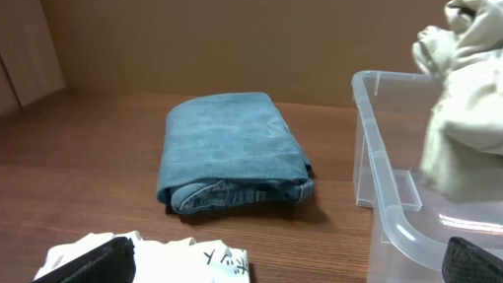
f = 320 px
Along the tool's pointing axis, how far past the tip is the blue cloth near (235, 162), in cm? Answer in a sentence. The fingertips would come level with the blue cloth near (235, 162) after a forward move of 23.6cm.
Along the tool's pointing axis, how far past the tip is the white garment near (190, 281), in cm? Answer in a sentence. The fingertips would come level with the white garment near (190, 281) after a forward move of 10.0cm.
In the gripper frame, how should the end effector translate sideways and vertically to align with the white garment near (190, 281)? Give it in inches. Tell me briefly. Move the gripper 3.0in left and 5.2in down.
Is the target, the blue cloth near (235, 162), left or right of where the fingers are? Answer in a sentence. Relative to the gripper, the blue cloth near (235, 162) is on the left.
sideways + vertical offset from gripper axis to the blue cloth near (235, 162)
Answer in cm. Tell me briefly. Shift 6.2cm left and 10.5cm down.
